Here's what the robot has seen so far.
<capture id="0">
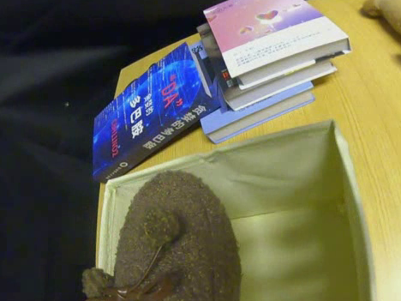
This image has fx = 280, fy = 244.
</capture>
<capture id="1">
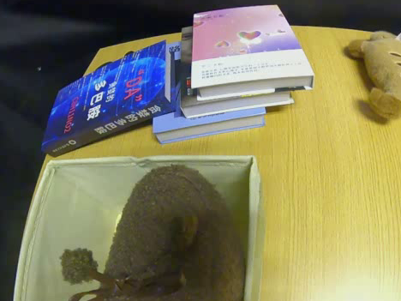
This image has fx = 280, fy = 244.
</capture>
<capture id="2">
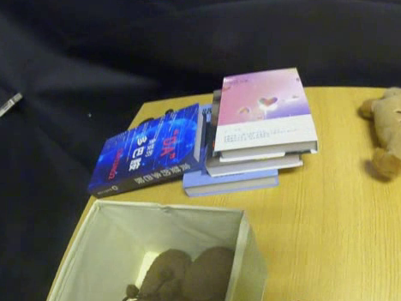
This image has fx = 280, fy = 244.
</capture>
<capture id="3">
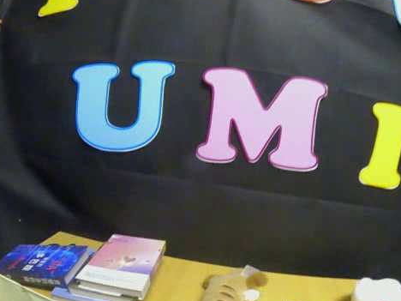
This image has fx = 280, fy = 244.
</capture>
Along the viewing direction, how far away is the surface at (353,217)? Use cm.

Somewhere near 76.7 cm.

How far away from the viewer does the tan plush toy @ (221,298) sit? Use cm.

Close to 51.7 cm.

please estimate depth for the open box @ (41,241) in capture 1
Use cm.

Estimated at 23.5 cm.

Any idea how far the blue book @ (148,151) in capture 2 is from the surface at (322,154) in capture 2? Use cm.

Roughly 33.9 cm in a straight line.

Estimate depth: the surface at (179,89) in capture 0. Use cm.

Approximately 42.7 cm.

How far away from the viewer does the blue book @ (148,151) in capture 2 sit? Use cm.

The camera is 56.6 cm from the blue book @ (148,151) in capture 2.

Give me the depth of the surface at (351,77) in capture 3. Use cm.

About 74.3 cm.

